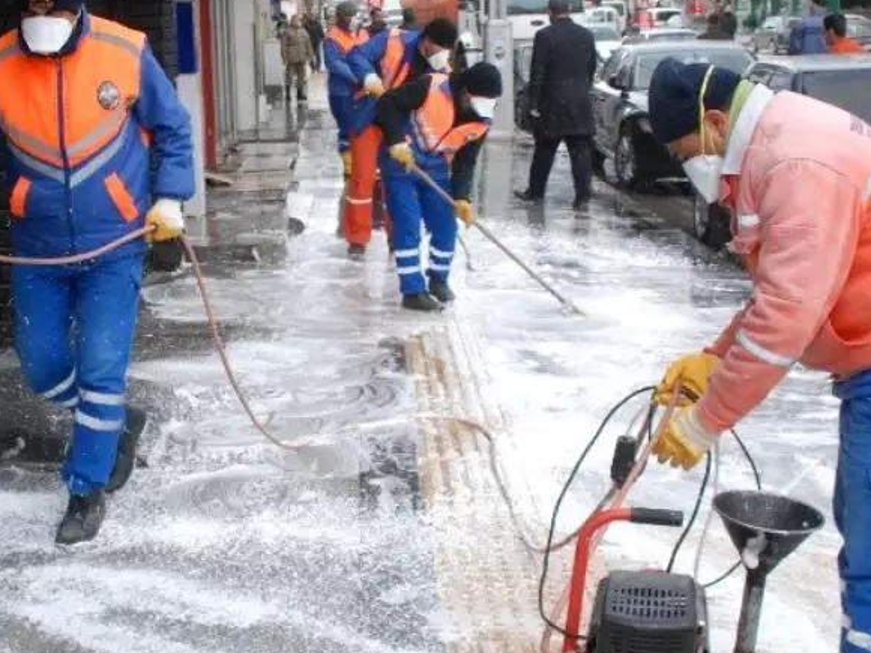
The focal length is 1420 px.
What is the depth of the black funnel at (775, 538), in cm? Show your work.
Endpoints: (717, 493), (779, 563)
True span ≈ 19.1 cm
Span in the image = sqrt((779 - 717)^2 + (563 - 493)^2) = 94 px
Depth = focal length * true span / span in the image = 1420 * 19.1 / 94 = 288.5 cm
